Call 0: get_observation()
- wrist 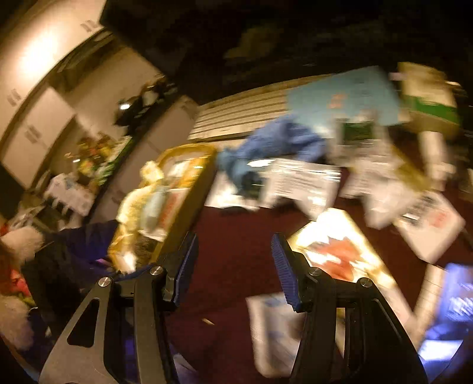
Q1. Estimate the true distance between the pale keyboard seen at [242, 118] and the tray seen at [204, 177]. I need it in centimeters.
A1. 12.6

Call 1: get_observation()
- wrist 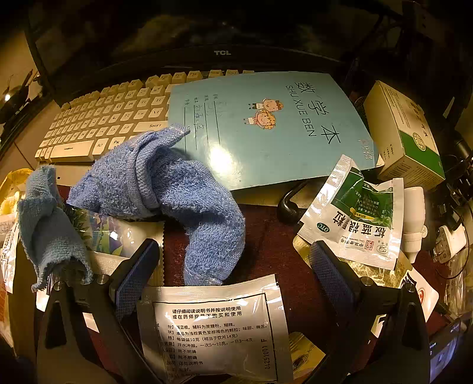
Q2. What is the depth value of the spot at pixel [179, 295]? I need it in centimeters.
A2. 7.3

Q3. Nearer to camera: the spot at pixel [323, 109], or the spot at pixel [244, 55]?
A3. spot at pixel [323, 109]

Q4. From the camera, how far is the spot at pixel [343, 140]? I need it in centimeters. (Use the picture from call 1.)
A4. 11.1

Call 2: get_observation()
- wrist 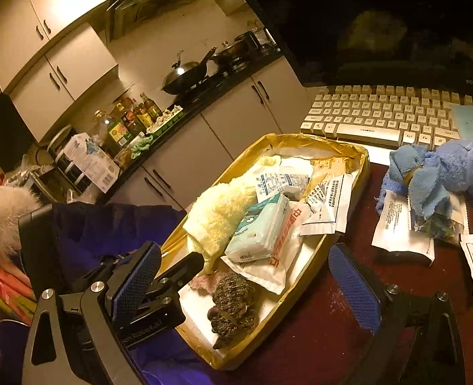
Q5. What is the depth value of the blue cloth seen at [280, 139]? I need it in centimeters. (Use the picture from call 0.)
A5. 19.8

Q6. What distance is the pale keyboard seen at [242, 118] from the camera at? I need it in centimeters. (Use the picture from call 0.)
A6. 30.2

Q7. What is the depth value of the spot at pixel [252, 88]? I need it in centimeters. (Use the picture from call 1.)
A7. 13.3

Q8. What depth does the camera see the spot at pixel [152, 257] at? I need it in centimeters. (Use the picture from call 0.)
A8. 23.3

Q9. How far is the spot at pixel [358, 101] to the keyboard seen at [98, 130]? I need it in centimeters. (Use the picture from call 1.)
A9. 27.2

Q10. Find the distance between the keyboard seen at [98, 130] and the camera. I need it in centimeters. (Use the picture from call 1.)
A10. 14.0

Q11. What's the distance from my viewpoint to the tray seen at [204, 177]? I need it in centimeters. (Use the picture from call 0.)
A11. 27.3

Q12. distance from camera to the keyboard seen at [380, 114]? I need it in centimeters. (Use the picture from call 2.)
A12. 21.3

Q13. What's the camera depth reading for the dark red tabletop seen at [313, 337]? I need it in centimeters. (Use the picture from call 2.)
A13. 12.8

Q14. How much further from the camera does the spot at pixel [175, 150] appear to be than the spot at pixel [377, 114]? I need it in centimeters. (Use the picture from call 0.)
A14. 23.0

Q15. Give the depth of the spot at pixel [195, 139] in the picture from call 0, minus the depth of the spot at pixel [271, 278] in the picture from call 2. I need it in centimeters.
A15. 22.7

